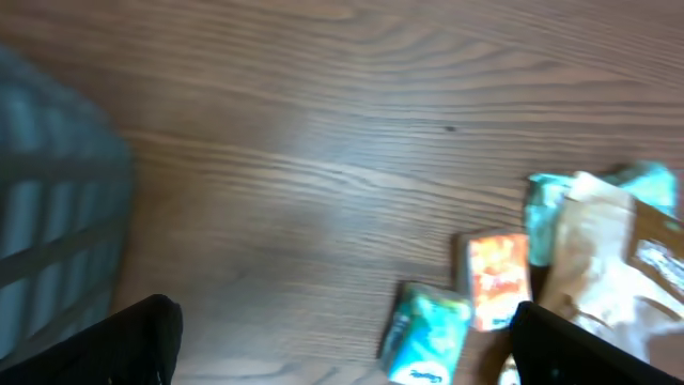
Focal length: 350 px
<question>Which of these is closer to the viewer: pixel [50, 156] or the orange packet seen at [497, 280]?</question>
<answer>pixel [50, 156]</answer>
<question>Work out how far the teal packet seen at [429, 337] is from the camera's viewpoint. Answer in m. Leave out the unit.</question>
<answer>0.256</answer>
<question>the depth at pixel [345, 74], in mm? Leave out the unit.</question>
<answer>271</answer>
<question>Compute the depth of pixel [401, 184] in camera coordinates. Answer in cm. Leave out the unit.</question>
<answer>28.2</answer>
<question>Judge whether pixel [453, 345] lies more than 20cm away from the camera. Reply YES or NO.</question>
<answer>YES</answer>
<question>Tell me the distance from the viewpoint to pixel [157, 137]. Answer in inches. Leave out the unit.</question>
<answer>9.8</answer>
